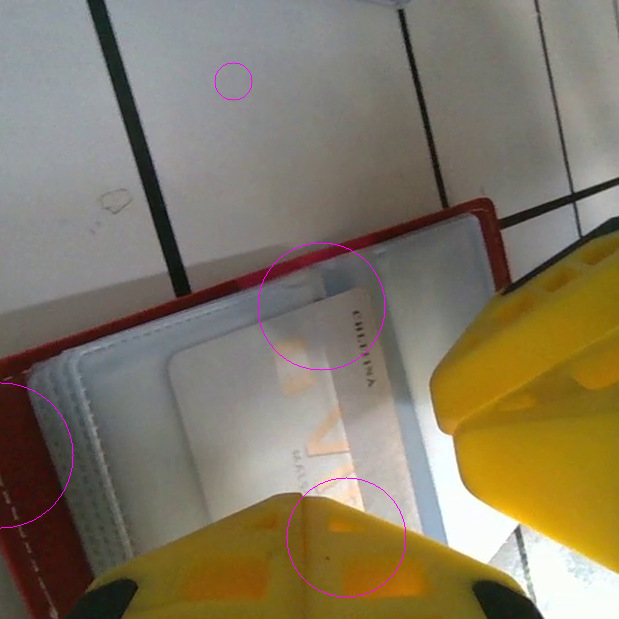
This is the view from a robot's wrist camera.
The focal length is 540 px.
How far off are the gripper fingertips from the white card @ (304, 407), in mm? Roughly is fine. 25 mm
